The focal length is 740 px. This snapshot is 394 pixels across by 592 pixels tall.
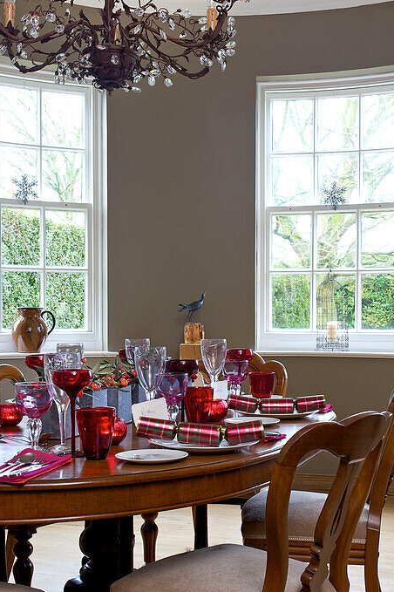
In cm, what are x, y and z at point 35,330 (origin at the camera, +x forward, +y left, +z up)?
(447, 97, -21)

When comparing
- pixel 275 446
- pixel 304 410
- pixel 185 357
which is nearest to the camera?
pixel 275 446

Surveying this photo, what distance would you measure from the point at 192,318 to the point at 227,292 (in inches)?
11.3

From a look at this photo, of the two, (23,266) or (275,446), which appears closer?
(275,446)

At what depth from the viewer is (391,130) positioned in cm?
478

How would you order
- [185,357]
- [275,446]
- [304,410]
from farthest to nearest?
[185,357], [304,410], [275,446]

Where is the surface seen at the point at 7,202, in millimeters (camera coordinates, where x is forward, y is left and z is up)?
(4676, 1183, 579)

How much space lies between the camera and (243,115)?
488 centimetres

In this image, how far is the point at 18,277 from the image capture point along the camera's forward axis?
15.4 ft

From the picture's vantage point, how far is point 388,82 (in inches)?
187

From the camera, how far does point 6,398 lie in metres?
4.42

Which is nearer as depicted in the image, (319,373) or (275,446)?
(275,446)

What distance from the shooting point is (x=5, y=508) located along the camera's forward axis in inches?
59.1

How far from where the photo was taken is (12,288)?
4.68 m

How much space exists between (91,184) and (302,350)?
1770 millimetres

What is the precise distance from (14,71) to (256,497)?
11.0ft

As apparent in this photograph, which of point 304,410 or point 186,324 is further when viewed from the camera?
point 186,324

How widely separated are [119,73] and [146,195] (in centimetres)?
222

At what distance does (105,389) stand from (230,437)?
0.62 metres

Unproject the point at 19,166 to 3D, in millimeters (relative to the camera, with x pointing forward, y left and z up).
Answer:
(4746, 1121, 818)

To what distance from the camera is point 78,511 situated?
5.01ft

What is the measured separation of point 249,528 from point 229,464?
0.60 m

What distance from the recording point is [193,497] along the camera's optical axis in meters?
1.64
